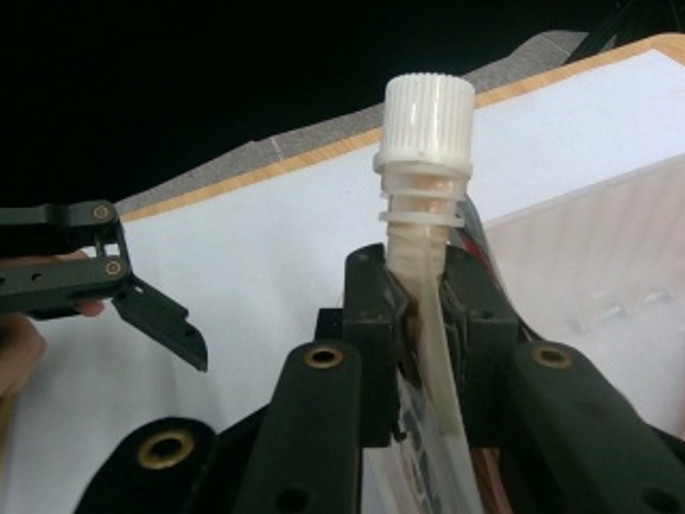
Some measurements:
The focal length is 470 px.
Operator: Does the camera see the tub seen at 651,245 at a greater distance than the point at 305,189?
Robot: Nope
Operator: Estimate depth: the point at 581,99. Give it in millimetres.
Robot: Approximately 336 millimetres
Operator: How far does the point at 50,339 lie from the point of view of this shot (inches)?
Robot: Approximately 11.3 inches
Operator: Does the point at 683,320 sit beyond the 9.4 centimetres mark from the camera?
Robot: Yep
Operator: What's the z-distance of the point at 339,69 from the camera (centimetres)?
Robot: Approximately 109.7 centimetres
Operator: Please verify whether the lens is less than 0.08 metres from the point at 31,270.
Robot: Nope
